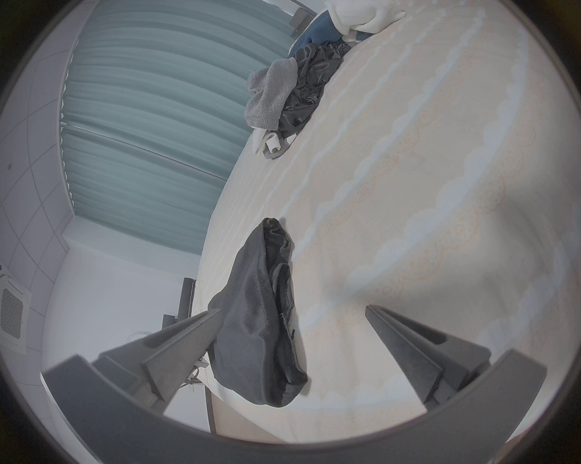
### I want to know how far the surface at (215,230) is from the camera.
921 millimeters from the camera.

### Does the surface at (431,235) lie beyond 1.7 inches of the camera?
Yes.

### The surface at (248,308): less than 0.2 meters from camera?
Yes.

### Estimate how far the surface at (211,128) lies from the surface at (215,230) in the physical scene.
Approximately 1035 millimeters.

